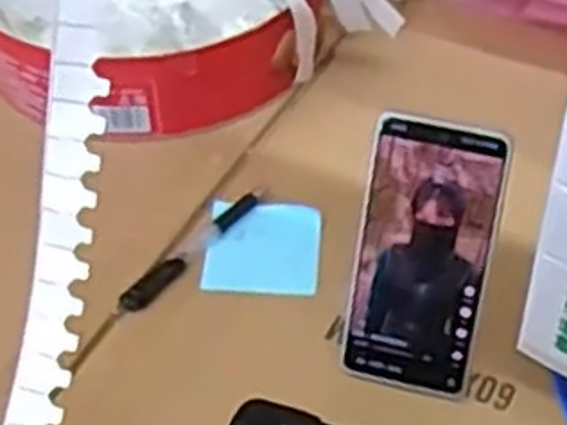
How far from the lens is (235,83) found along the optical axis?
0.84m

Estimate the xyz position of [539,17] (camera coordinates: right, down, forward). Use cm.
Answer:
(21.7, -16.6, 93.0)

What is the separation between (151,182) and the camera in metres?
0.85

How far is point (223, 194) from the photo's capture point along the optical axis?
0.80 meters

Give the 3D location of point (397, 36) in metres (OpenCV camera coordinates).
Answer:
(0.091, -0.141, 0.884)

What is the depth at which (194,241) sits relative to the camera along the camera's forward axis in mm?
767

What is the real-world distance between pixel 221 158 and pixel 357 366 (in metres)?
0.24

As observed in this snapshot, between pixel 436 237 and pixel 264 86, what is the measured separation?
0.26 metres

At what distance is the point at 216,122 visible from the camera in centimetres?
85.1

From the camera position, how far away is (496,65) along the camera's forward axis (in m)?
0.87

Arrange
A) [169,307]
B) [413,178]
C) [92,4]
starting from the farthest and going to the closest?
[169,307], [413,178], [92,4]

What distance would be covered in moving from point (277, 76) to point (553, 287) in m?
0.33

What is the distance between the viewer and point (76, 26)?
22.24 inches

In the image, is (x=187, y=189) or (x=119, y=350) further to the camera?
(x=187, y=189)

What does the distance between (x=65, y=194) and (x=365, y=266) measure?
18.2 centimetres

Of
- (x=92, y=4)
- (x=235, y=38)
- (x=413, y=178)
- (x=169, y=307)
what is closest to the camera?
(x=92, y=4)

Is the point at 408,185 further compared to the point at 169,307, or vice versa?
the point at 169,307

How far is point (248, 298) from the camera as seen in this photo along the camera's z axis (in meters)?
0.74

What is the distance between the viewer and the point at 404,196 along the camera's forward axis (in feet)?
2.12

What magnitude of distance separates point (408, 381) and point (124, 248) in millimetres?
269

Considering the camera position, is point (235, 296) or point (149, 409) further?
point (235, 296)

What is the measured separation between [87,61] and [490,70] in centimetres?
39.5

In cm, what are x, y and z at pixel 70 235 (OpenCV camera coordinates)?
(-11.3, 1.2, 60.7)
